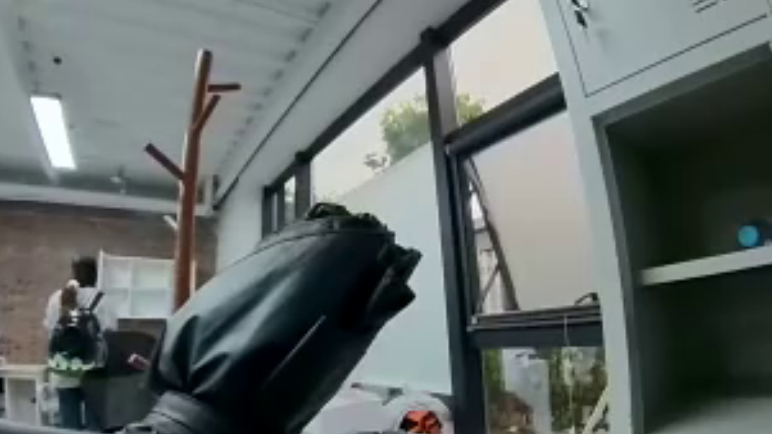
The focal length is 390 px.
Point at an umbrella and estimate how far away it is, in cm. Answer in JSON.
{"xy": [280, 324], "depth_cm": 16.8}
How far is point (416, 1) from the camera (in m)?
1.732
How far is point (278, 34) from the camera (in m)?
2.195
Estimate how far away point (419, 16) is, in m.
1.826
